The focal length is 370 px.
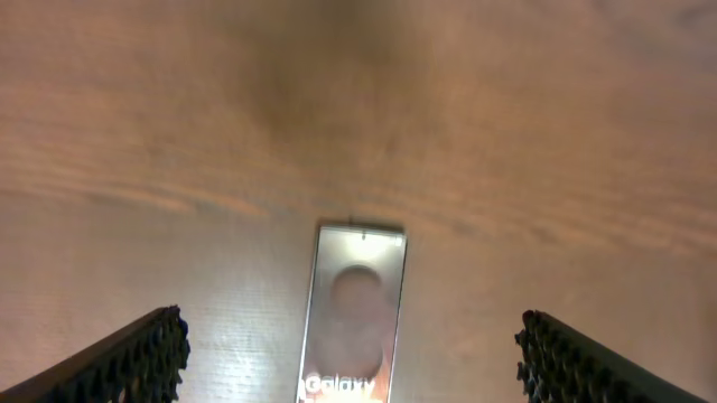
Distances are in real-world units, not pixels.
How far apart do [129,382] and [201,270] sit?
0.23m

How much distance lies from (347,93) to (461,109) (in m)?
0.10

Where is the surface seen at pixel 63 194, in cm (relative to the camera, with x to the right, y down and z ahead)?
(-22.3, -0.6, 26.9)

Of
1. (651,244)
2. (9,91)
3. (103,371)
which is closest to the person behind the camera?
(103,371)

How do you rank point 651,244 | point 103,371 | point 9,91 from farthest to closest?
point 651,244, point 9,91, point 103,371

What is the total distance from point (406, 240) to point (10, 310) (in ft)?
0.99

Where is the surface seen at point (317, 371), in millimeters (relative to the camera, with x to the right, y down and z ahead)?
(-37, 141, 303)

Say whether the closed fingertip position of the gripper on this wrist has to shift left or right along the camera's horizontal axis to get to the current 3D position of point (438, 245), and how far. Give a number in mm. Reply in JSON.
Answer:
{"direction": "right", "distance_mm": 70}

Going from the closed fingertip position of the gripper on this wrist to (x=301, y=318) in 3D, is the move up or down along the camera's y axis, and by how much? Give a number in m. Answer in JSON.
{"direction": "down", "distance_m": 0.063}

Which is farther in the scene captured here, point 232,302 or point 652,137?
point 652,137

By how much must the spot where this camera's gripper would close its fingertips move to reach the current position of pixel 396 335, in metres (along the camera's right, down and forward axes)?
(0.031, 0.082, 0.220)

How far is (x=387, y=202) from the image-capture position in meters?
0.32

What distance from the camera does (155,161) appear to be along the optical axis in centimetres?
28.1

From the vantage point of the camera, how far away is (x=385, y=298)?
0.31 meters

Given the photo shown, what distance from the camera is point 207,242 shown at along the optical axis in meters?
0.29

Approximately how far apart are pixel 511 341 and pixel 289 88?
0.30m

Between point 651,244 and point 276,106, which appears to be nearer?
point 276,106

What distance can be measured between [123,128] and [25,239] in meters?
0.11

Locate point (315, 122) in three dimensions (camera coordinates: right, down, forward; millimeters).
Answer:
(-39, -67, 304)

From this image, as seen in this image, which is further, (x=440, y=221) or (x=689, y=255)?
(x=689, y=255)

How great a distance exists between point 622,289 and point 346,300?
0.28 m

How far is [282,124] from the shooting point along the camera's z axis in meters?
0.30

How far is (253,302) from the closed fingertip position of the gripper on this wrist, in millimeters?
224

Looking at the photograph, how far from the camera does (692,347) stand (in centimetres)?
37.8

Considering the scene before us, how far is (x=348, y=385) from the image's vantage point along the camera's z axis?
30.7 cm

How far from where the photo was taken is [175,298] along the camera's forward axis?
0.28m

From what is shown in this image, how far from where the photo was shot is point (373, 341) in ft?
1.01
